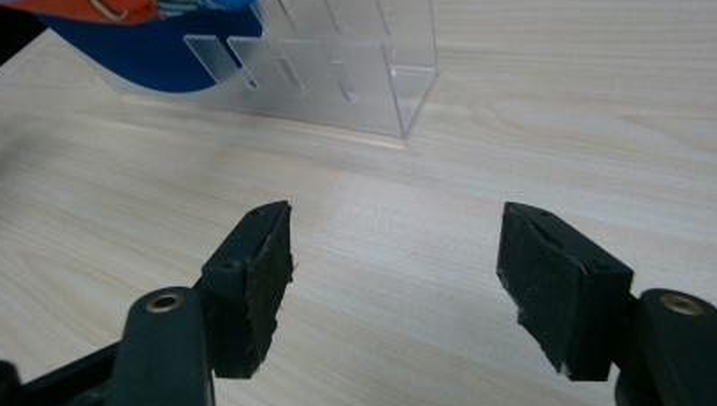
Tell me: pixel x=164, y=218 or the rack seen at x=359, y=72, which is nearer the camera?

the rack seen at x=359, y=72

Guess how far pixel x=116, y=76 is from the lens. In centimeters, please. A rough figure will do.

approx. 33 cm

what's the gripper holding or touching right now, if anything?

it isn't holding anything, the jaws are open and empty.

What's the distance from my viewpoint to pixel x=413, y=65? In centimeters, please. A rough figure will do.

approx. 27 cm

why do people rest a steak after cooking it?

so it keeps its juices when cut

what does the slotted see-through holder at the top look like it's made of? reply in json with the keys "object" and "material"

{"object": "slotted see-through holder", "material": "clear plastic"}

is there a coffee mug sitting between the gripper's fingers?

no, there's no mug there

